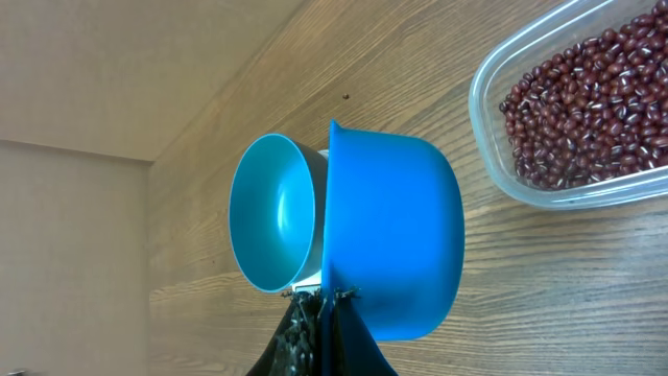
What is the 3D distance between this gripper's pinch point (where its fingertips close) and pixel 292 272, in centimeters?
30.5

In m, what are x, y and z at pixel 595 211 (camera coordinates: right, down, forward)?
(0.187, 0.018, 0.238)

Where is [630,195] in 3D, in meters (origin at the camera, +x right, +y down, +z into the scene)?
(0.164, 0.005, 0.183)

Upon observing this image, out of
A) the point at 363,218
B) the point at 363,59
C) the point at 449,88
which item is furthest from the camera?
the point at 363,59

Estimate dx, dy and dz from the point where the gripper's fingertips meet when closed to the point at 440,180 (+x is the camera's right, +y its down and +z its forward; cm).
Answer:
(3.3, -3.7, 0.7)

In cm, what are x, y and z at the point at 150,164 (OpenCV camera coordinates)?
(-54.2, -6.6, 101.3)

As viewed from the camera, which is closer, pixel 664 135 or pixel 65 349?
pixel 664 135

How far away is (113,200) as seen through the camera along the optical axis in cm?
93.9

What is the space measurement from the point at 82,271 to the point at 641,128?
109.0 cm

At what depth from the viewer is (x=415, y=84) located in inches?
13.96

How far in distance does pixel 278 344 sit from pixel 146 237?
106.8 centimetres

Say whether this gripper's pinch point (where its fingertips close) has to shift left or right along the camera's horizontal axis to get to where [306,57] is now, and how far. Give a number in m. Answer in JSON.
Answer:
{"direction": "left", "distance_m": 0.036}

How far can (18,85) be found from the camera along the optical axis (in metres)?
0.604

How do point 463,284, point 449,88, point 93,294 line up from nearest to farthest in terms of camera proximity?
1. point 463,284
2. point 449,88
3. point 93,294

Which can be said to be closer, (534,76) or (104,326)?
(534,76)

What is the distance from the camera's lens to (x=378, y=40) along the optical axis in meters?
0.397

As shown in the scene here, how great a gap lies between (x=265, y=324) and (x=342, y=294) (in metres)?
0.482

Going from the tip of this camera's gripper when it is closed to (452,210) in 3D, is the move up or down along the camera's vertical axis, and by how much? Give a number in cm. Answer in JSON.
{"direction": "up", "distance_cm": 2.8}

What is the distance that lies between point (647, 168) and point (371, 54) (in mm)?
296

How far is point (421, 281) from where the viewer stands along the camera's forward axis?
3.68 inches

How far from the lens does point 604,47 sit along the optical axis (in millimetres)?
209

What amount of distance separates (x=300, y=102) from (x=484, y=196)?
30.2 centimetres

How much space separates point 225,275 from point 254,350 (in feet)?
0.490

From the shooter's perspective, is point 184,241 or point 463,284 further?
point 184,241

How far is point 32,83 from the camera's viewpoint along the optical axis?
1.977ft

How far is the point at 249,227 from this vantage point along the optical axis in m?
0.423

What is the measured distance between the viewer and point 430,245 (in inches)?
3.71
